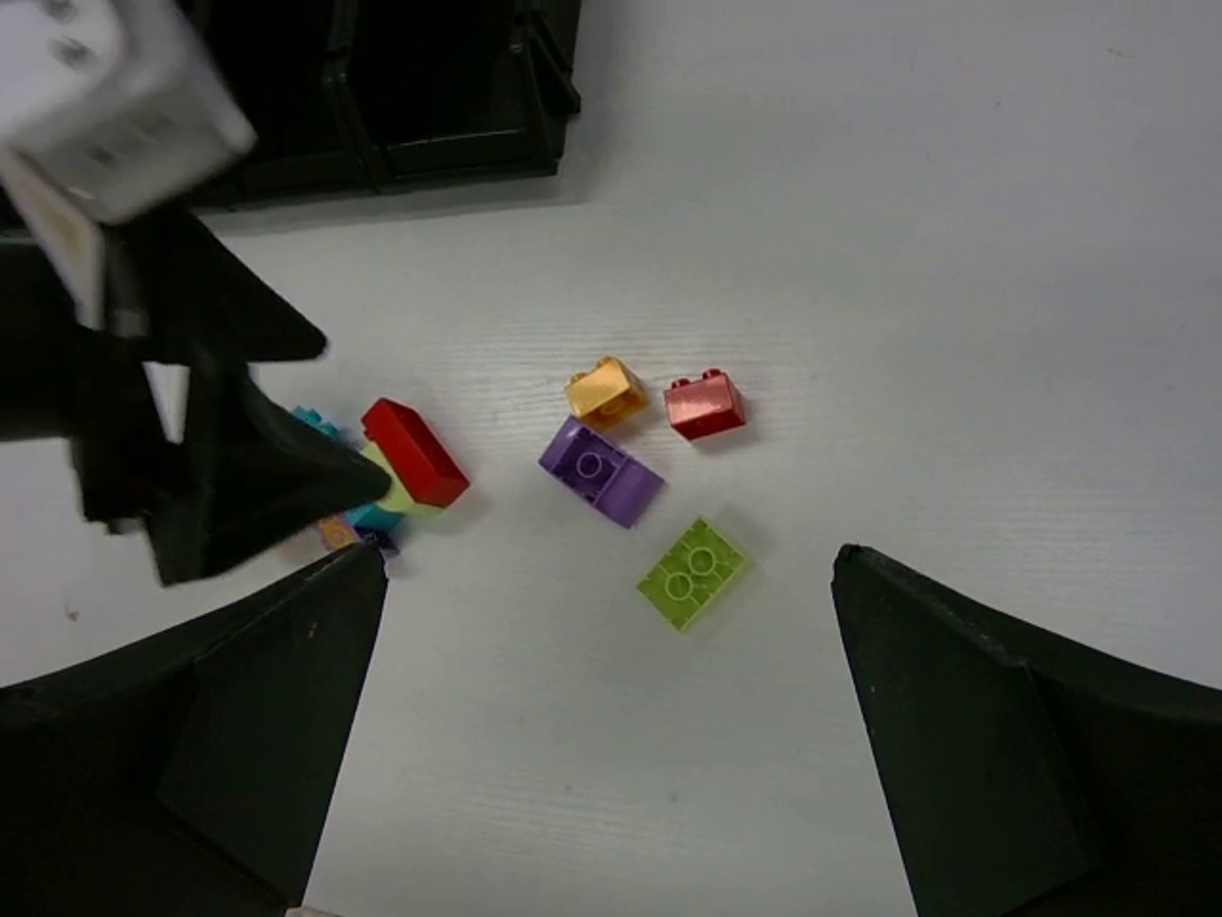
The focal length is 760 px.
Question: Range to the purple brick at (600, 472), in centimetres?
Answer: That's 38.0 cm.

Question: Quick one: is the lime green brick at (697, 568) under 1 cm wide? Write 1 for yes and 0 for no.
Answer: 0

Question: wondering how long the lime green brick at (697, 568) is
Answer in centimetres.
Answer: Estimated 4.7 cm.

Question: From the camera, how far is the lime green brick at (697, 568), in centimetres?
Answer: It's about 35.5 cm away.

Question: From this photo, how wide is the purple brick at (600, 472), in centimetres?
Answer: Somewhere near 3.1 cm.

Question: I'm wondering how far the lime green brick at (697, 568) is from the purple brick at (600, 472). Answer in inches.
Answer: Estimated: 2.7 in.

